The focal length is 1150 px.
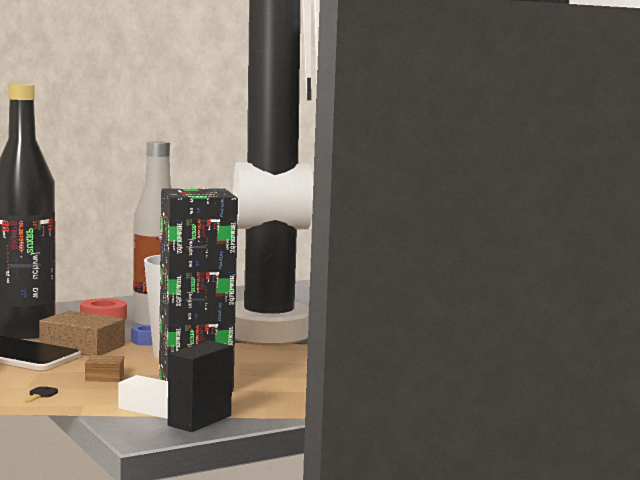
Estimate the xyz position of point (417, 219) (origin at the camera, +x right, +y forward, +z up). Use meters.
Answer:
(0.059, 0.694, 0.012)

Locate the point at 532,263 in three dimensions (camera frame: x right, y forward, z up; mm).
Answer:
(139, 748, -15)

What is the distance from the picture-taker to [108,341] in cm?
132.8

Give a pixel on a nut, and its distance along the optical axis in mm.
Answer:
[141,335], 1362 mm

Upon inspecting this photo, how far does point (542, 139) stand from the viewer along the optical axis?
0.734 meters

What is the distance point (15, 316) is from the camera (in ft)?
4.494

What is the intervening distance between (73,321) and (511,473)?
703mm

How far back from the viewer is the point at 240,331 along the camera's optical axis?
1389 mm

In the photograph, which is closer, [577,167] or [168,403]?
[577,167]

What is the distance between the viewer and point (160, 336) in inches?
48.40

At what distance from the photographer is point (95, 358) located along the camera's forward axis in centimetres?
123.4

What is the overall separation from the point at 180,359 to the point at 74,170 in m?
3.530

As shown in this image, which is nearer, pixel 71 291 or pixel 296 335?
pixel 296 335

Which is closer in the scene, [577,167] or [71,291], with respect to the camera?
[577,167]

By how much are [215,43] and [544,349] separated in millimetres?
3386

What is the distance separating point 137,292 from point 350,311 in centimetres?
82.1

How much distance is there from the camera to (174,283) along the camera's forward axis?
116.3cm

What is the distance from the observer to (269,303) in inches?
54.93

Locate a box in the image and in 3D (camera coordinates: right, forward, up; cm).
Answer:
(197,270), at (-12.5, 116.7, -3.1)
